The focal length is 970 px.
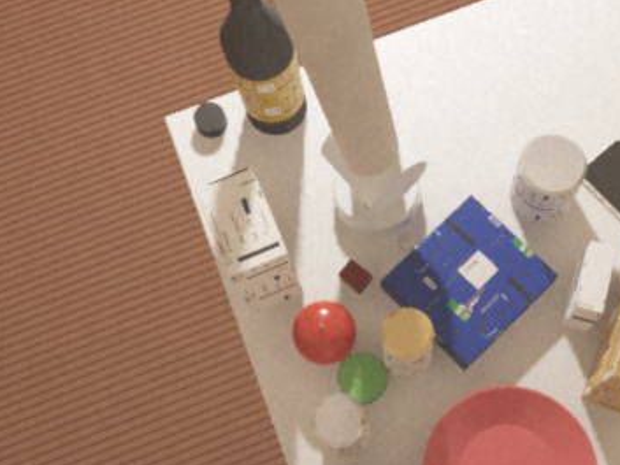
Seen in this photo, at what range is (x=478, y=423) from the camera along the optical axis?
41.78 inches

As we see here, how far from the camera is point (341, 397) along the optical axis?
95.9 centimetres

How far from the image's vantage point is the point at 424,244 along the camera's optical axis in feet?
3.60

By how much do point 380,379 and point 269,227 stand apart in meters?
0.22

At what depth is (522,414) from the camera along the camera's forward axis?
105.8 cm

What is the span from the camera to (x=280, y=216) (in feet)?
3.81

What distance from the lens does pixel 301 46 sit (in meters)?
0.71

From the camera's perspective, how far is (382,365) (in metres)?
1.07

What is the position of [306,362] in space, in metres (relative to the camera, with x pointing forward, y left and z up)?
(1.108, 0.003, -0.148)

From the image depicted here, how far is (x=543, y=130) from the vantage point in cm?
116.4

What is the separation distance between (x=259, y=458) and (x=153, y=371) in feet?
0.84

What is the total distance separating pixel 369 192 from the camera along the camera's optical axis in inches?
39.77

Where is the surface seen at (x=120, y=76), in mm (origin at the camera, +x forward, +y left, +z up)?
(2000, 384, 318)

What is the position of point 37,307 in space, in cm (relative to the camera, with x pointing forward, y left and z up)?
(187.0, 51.2, -14.2)
